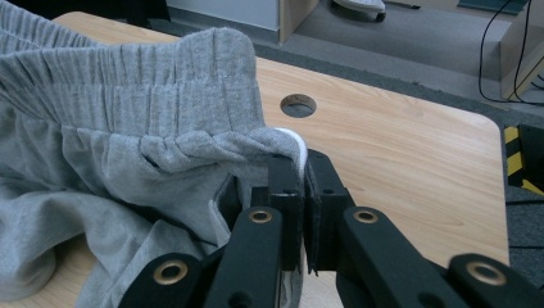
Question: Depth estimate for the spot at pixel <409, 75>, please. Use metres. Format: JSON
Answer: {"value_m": 1.391}

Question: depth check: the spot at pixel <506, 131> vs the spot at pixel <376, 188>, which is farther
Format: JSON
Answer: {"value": "spot at pixel <506, 131>"}

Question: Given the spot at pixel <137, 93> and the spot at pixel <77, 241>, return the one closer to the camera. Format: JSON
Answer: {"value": "spot at pixel <137, 93>"}

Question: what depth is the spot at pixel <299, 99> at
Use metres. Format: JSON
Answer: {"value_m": 0.399}

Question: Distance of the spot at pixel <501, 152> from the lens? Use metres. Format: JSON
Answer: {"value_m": 0.328}

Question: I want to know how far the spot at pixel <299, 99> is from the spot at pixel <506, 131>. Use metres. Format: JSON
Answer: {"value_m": 1.188}

